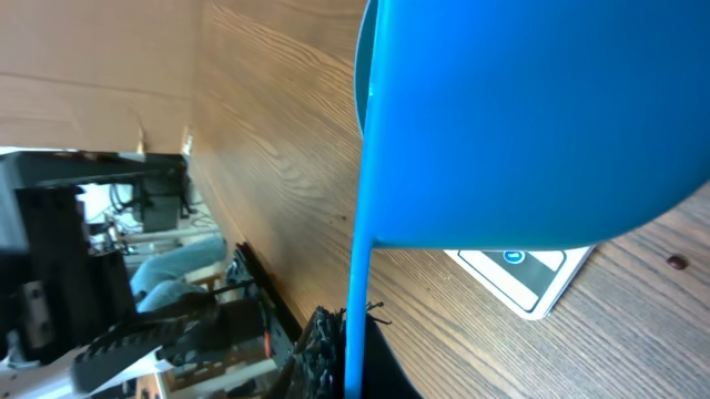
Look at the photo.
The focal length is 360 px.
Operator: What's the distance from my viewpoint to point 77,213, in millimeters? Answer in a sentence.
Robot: The camera sees point 77,213 at a depth of 229 mm.
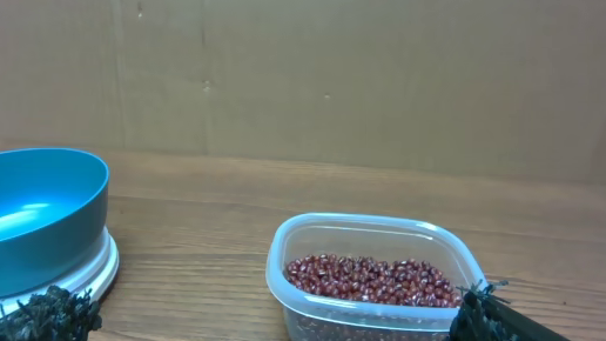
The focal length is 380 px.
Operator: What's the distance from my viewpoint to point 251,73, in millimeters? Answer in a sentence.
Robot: The camera sees point 251,73 at a depth of 583 mm.
